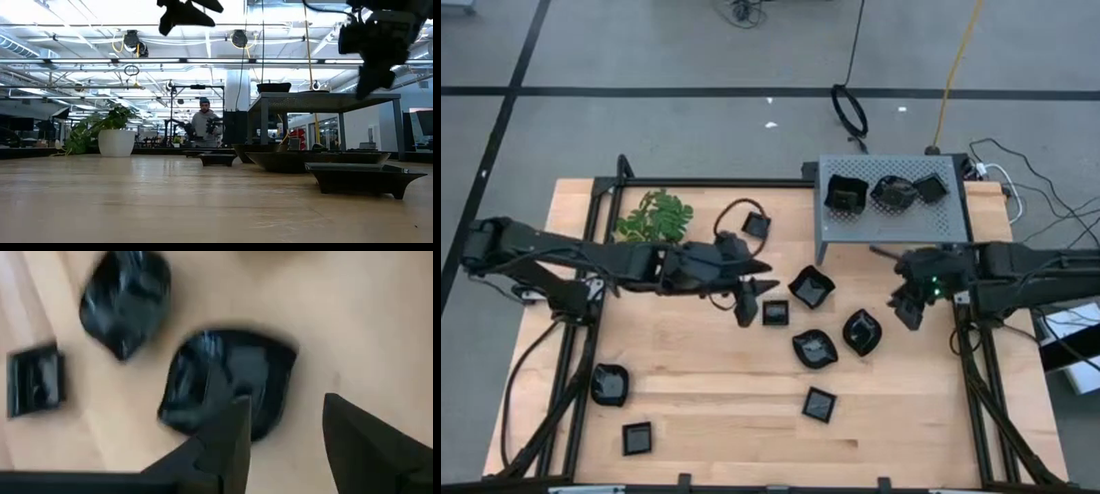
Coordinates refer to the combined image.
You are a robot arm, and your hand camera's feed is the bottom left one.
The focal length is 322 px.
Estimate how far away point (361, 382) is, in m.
0.217
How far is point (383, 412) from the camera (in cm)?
21.0
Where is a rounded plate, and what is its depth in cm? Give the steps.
Location: (228, 379)
Endpoints: (169, 371), (285, 398)
Apparent span = √((285 - 169)² + (398 - 371)²) = 119 px
Physical span ≈ 8.7 cm
Distance from the camera = focal length · physical span / apparent span = 322 · 8.7 / 119 = 23.5 cm
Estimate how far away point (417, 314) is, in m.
0.213
